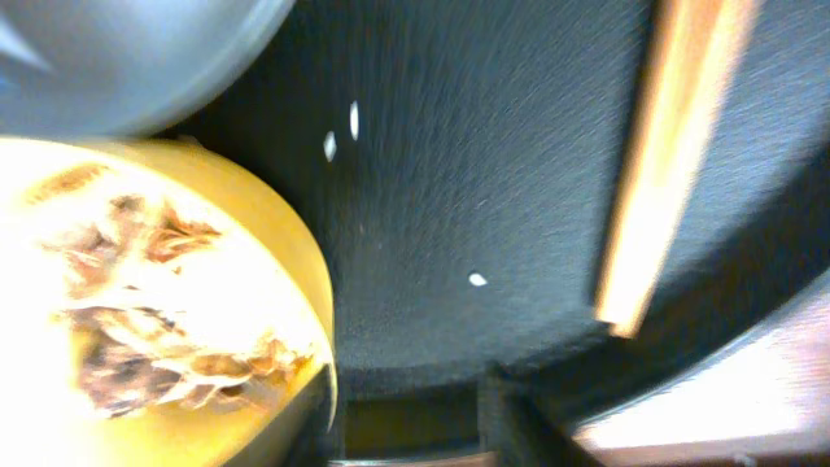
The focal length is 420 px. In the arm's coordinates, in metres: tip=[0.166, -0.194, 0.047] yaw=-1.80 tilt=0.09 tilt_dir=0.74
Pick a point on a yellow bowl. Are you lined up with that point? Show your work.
Yellow bowl: pixel (171, 436)
Spot straight below the gripper: (425, 264)
Gap right in the picture ≈ -0.082 m
Gap up in the picture ≈ -0.050 m
Picture right, in the arm's axes = (cos(yaw), sin(yaw)) = (cos(-1.80), sin(-1.80)) = (-0.227, -0.974)
Picture up, in the arm's axes = (-sin(yaw), cos(yaw)) = (0.974, -0.227)
Move = gap right * picture right + gap up * picture up = -0.082 * (-0.227, -0.974) + (-0.050) * (0.974, -0.227) = (-0.030, 0.091) m
Goal = tip + move = (0.166, -0.194) + (-0.030, 0.091) = (0.136, -0.103) m
Distance to move = sqrt((-0.030)^2 + 0.091^2) = 0.096 m
Lined up (within 0.02 m)? 0.096 >= 0.02, so no
